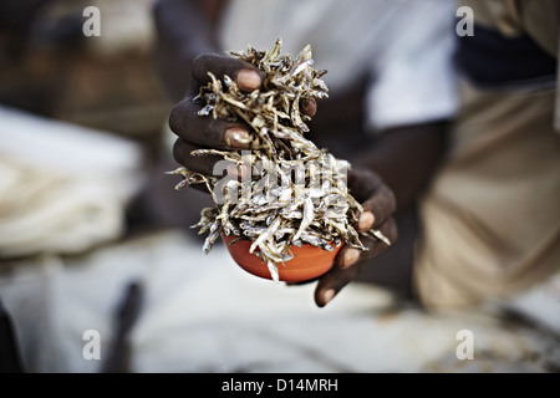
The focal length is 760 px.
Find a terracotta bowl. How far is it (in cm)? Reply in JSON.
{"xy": [291, 269], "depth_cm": 69.5}
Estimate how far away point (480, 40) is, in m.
1.034
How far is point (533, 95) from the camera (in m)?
0.999
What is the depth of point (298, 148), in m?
0.676
